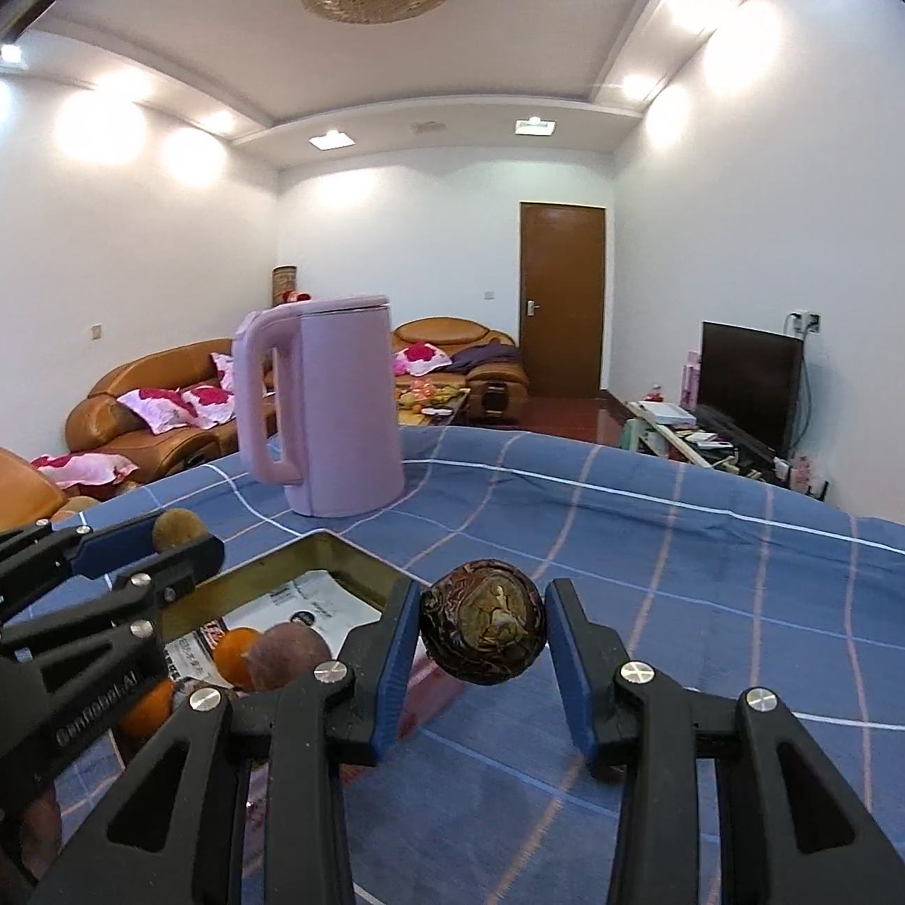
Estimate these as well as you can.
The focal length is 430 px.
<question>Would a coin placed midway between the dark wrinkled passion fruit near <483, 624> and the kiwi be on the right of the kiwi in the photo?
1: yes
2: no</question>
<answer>1</answer>
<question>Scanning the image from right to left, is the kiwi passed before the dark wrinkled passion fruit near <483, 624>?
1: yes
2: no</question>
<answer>2</answer>
